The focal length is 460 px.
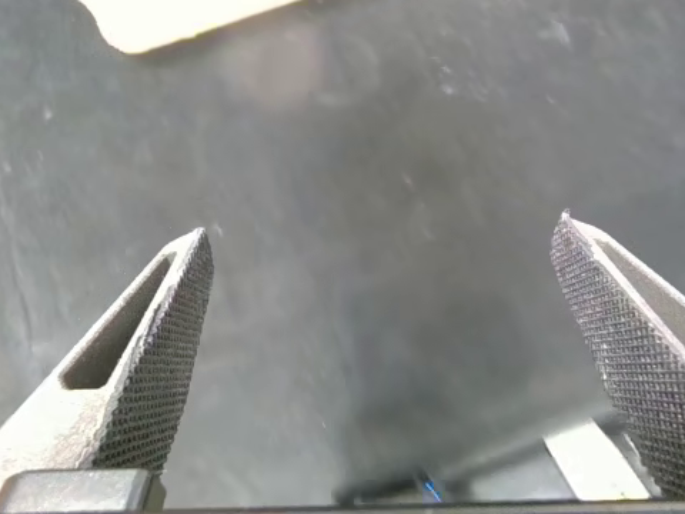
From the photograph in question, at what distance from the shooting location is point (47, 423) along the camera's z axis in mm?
72

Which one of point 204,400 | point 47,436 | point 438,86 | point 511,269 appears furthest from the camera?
point 438,86

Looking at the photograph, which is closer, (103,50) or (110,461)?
(110,461)

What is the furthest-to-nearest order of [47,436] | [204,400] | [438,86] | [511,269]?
[438,86]
[511,269]
[204,400]
[47,436]

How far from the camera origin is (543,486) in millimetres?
390

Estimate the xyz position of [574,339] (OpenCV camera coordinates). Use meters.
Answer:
(0.199, 0.070, 0.392)

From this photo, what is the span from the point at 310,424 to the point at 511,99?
1.142 feet

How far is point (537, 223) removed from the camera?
1.353ft

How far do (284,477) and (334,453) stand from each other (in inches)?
1.70

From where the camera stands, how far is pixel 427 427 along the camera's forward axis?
1.231ft

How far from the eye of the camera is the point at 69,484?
6.2 cm

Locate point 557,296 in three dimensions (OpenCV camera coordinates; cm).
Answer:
(18.8, 3.4, 40.0)

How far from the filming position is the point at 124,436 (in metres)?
0.077

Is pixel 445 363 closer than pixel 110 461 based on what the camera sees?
No

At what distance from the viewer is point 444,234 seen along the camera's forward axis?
16.08 inches

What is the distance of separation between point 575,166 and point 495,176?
0.252ft

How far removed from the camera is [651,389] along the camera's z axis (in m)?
0.085

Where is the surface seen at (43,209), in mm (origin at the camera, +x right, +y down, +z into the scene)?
(-266, -43, 409)

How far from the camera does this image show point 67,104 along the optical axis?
0.433m

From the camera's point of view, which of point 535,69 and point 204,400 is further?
point 535,69

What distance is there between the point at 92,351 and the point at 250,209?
33.3cm

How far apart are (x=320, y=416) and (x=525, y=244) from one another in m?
0.231

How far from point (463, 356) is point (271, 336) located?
0.161 metres
